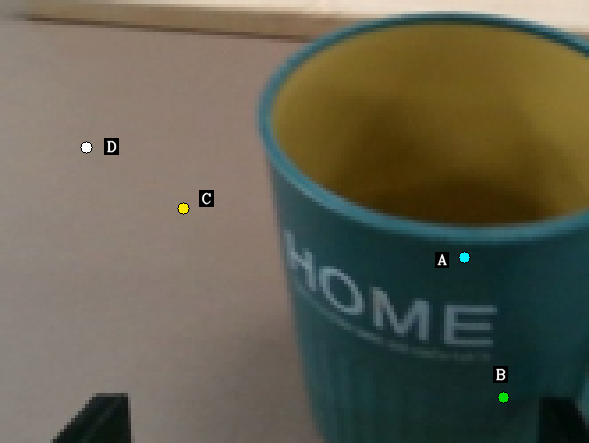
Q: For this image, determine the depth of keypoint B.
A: about 14.0cm
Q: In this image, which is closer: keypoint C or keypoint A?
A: keypoint A
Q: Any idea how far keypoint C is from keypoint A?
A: about 17.6cm
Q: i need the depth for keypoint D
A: about 31.3cm
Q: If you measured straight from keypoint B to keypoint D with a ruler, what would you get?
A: about 22.8cm
